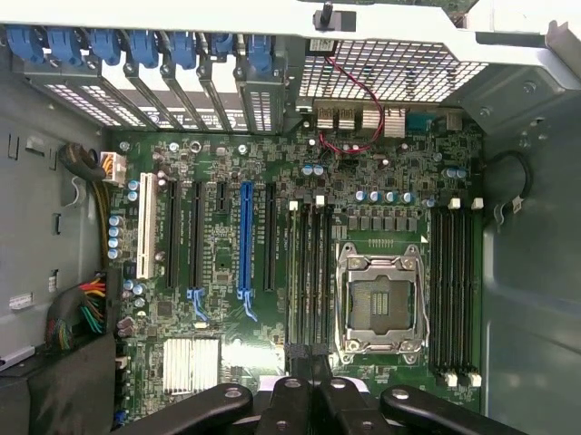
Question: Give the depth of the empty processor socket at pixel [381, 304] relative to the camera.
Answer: 30.9 cm

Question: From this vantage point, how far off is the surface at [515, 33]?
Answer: 18.2 cm

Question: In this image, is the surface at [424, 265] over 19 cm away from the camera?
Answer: yes

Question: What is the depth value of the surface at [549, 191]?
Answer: 24.3 cm

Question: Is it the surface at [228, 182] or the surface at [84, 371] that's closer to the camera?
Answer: the surface at [84, 371]

